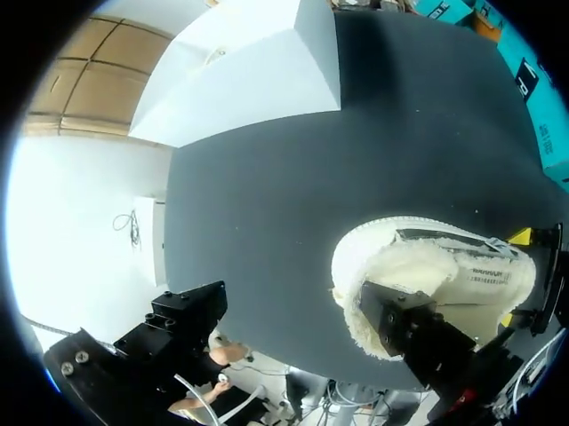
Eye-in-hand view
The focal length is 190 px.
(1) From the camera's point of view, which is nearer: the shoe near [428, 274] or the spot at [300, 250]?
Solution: The shoe near [428, 274]
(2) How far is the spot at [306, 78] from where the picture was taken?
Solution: About 14.6 cm
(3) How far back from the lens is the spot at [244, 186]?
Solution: About 27.2 cm
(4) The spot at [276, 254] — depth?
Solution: About 24.7 cm
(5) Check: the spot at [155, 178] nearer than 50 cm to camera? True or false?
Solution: False
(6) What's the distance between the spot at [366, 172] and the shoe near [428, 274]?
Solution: About 13.2 cm
